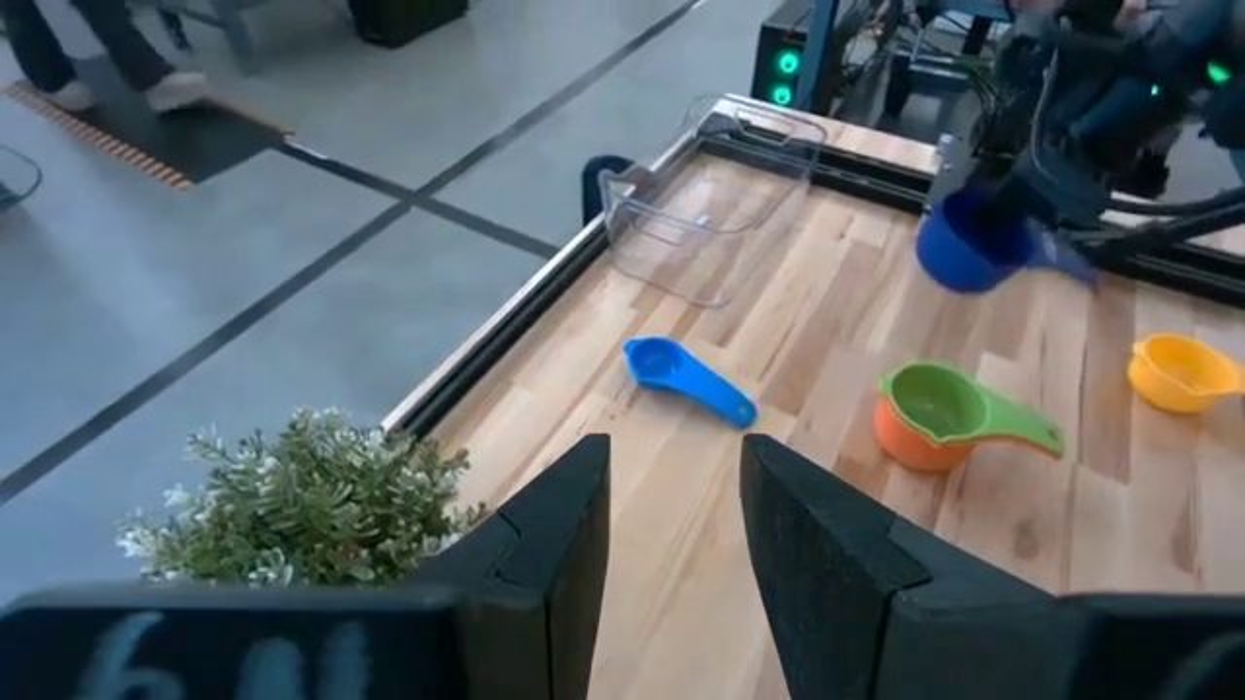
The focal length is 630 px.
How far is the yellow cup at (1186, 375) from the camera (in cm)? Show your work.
True size ≈ 7.2 cm
Edges: (1186, 337), (1186, 413)
Size in pixels = 413 − 337 = 76 px
Depth = focal length × true size ÷ size in pixels = 630 × 7.2 ÷ 76 = 59.7 cm
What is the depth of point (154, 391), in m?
1.687
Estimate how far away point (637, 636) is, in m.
0.441
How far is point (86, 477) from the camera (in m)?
1.514
